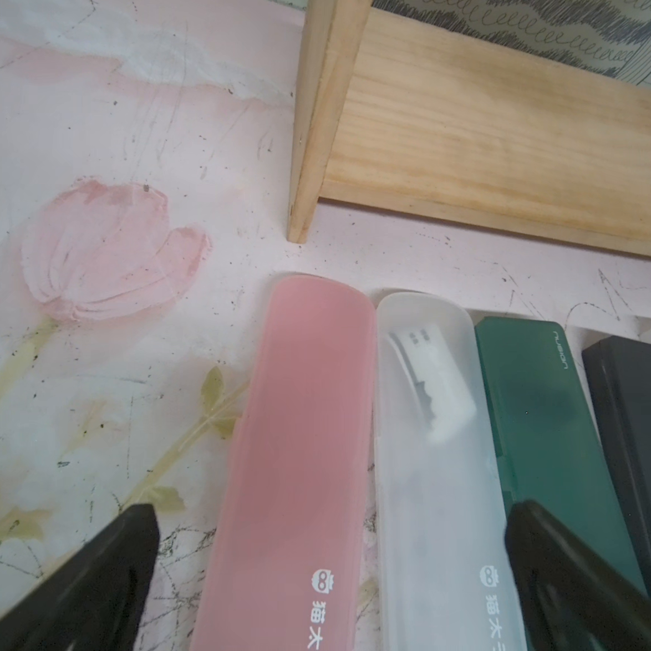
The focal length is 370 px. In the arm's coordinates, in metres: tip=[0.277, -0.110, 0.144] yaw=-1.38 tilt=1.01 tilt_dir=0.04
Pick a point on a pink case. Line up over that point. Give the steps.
Pink case: at (296, 427)
Spot straight below the gripper: (282, 534)
Gap right in the picture ≈ 0.005 m
Gap up in the picture ≈ 0.050 m
Picture right, in the arm's axes = (cos(yaw), sin(yaw)) = (cos(-1.38), sin(-1.38)) = (0.190, -0.982)
Picture up, in the arm's axes = (-sin(yaw), cos(yaw)) = (0.982, 0.190)
Move = gap right * picture right + gap up * picture up = 0.005 * (0.190, -0.982) + 0.050 * (0.982, 0.190) = (0.050, 0.005) m
Goal = tip + move = (0.277, -0.110) + (0.050, 0.005) = (0.327, -0.105) m
Distance to move = sqrt(0.050^2 + 0.005^2) = 0.050 m
Lined up before the move (within 0.02 m)? 0.050 >= 0.02, so no
